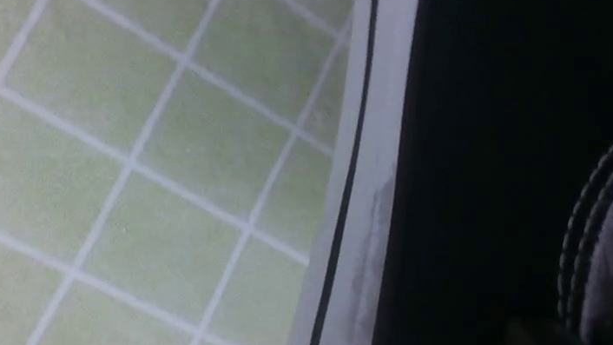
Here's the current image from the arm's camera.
Of the two, pixel (302,30) and pixel (74,178), which is closest to the camera? Answer in a sentence. Answer: Between pixel (302,30) and pixel (74,178), the one closer to the camera is pixel (74,178).
Give me the range from the camera to pixel (16,285). Answer in a sentence. Answer: The range from the camera to pixel (16,285) is 23.7 cm.
Guess how far pixel (16,281) is from the lens. Answer in a sentence. Answer: The range from the camera to pixel (16,281) is 23.7 cm.
Can you see whether pixel (509,313) or pixel (255,265) is farther from the camera? Answer in a sentence. Answer: Of pixel (509,313) and pixel (255,265), the more remote from the camera is pixel (255,265).
How far would I have to move to get from pixel (302,30) to pixel (16,285) in a straight line? Answer in a sentence. Answer: The estimated distance from pixel (16,285) to pixel (302,30) is 13.2 cm.
Estimate how far from the lens pixel (77,262) is. Answer in a sentence. Answer: The camera sees pixel (77,262) at a depth of 24.6 cm.
